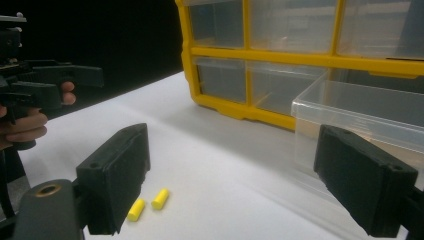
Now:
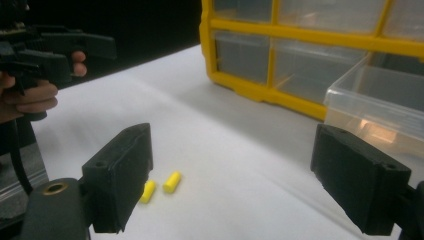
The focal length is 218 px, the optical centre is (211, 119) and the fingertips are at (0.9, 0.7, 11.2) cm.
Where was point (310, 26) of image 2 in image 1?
[278, 49]
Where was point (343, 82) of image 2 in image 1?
[307, 95]
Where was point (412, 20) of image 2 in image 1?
[361, 41]
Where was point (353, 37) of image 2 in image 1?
[314, 57]
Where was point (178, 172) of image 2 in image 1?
[166, 189]
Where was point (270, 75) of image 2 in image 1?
[248, 94]
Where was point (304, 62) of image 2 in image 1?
[277, 81]
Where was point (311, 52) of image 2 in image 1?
[281, 71]
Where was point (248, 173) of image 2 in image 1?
[234, 186]
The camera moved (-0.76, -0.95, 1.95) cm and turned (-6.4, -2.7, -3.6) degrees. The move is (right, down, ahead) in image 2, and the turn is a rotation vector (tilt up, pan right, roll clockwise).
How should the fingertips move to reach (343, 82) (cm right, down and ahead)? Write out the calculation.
In image 1: (307, 95)
Lens distortion: small
With the camera's turn undone = (307, 95) rotated by (6.4, 2.7, 3.6) degrees = (324, 76)
Shift in x = 324 - 343 = -19 px
Pixels from centre = 324 - 211 = 113 px
Depth = (focal length * move right - pixels from centre * move ahead) / shift = (218 * (-0.76) - 113 * 1.95) / (-19) = (-165.68 - 220.35) / (-19) = -386.03 / (-19) = 20.3 cm
Right of the camera = (x - centre x) * depth / focal length = (343 - 211) * 20.3 / 218 = 12.3 cm
Down from the camera = (y - centre y) * depth / focal length = (82 - 119) * 20.3 / 218 = -3.4 cm
Offset = (right, down, depth) - fingertips = (12.3, -3.4, 20.3) - (0.9, 0.7, 11.2) = (11.4, -4.1, 9.1) cm
Between the fingers? no
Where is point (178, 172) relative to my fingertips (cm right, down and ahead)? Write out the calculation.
In image 1: (166, 189)
Lens distortion: small
With the camera's turn undone = (166, 189) rotated by (6.4, 2.7, 3.6) degrees = (174, 160)
Shift in y = 160 - 172 = -12 px
Pixels from centre = 160 - 119 = 41 px
Depth = (focal length * move down - pixels from centre * move ahead) / shift = (218 * (-0.95) - 41 * 1.95) / (-12) = (-207.1 - 79.95) / (-12) = -287.05 / (-12) = 23.9 cm
Right of the camera = (x - centre x) * depth / focal length = (178 - 211) * 23.9 / 218 = -3.6 cm
Down from the camera = (y - centre y) * depth / focal length = (172 - 119) * 23.9 / 218 = 5.8 cm
Offset = (right, down, depth) - fingertips = (-3.6, 5.8, 23.9) - (0.9, 0.7, 11.2) = (-4.5, 5.1, 12.7) cm
Between the fingers? no
